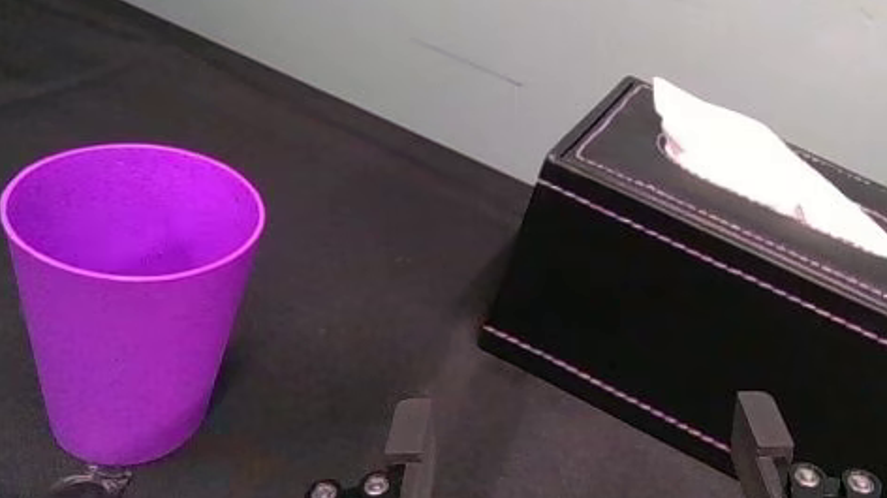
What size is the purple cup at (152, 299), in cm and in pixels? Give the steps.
Actual span: about 9.3 cm
Endpoints: (115, 144), (186, 440)
Apparent span = sqrt((186 - 115)^2 + (440 - 144)^2) = 304 px
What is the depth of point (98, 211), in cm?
22.3
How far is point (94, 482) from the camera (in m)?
0.21
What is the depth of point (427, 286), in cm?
33.9
